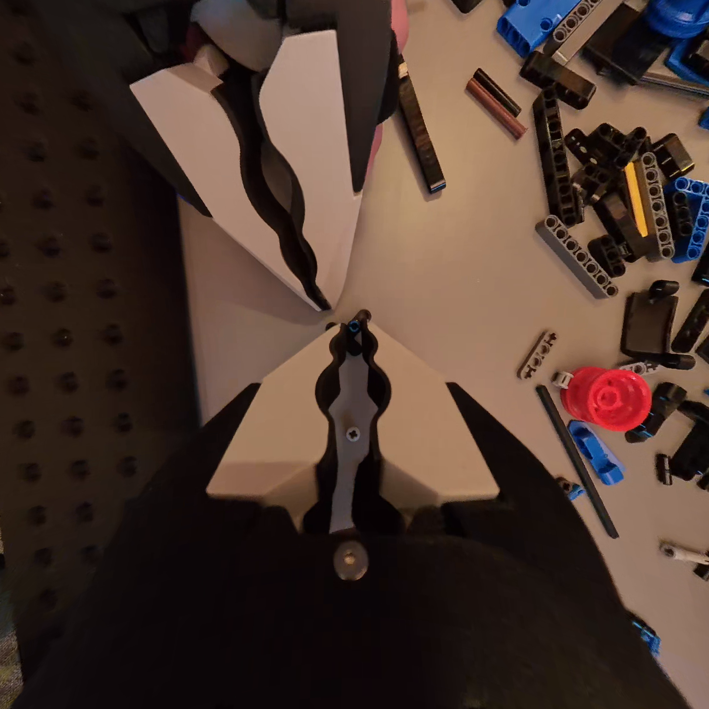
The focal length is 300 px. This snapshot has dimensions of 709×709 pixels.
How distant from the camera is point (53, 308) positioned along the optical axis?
142 millimetres

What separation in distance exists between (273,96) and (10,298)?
0.16m

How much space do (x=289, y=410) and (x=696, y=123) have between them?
0.845ft

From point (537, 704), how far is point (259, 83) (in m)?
0.14

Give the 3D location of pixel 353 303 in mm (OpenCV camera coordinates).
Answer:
(0, -28, 164)

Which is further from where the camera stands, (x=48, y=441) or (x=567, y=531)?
(x=48, y=441)

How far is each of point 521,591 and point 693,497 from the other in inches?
8.36

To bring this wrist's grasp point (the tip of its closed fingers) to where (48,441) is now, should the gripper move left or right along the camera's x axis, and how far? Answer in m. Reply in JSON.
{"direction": "left", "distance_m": 0.149}

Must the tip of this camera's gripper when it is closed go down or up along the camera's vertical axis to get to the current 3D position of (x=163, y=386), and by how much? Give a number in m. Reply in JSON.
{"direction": "down", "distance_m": 0.031}

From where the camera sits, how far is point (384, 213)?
0.16 meters

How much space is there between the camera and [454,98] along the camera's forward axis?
15.9 centimetres

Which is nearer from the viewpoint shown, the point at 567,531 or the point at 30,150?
the point at 567,531

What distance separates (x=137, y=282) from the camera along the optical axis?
14.4 centimetres

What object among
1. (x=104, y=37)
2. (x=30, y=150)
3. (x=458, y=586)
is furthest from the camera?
(x=30, y=150)

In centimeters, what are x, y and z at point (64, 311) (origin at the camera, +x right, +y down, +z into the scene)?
(-13.9, -2.0, 14.2)

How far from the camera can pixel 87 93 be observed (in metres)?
0.14

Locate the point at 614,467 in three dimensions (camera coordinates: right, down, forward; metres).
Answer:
(0.141, 0.061, 0.161)

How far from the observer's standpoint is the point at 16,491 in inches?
5.74

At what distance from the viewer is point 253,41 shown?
9.3cm

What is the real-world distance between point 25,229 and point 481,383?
0.785ft

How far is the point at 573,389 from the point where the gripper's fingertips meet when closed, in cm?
12.1

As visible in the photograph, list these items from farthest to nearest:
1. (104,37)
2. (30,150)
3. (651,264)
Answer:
(651,264)
(30,150)
(104,37)

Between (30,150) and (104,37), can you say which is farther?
(30,150)

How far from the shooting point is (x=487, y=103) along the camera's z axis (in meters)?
0.16

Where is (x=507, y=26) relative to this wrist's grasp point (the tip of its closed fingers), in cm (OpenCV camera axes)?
(7.9, -15.7, 0.3)

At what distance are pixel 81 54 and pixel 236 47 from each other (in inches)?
1.69

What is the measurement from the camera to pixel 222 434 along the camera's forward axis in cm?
7.6
